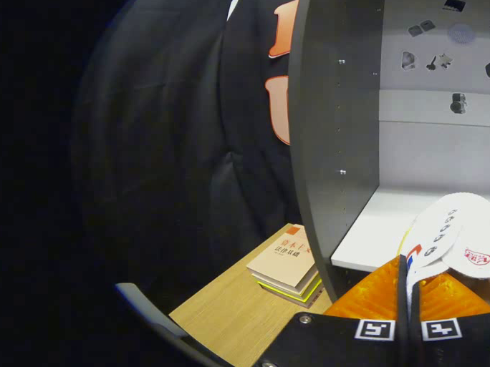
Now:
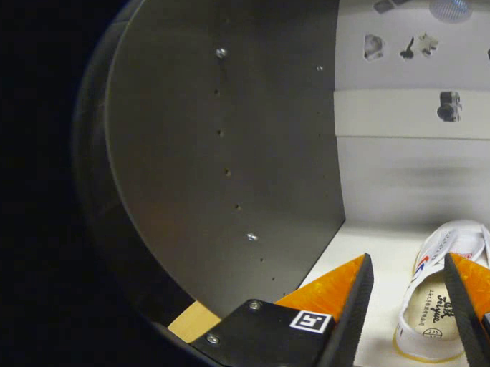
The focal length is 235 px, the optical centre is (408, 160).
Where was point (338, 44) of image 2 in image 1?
[381, 56]
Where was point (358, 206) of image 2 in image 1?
[389, 173]
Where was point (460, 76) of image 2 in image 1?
[466, 83]
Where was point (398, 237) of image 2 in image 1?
[420, 195]
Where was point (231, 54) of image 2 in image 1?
[338, 58]
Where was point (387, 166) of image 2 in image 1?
[414, 144]
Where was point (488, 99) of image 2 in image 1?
[485, 99]
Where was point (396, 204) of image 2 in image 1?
[418, 173]
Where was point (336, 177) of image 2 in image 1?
[376, 151]
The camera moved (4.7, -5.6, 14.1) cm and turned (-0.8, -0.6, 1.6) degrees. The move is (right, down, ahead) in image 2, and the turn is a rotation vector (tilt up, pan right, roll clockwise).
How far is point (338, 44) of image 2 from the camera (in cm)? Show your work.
In image 1: (381, 56)
Lens distortion: too large to triangulate
Depth by eye: about 30.0 cm
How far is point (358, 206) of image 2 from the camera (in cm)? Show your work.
In image 1: (389, 173)
Lens distortion: too large to triangulate
Depth by eye: about 36.6 cm
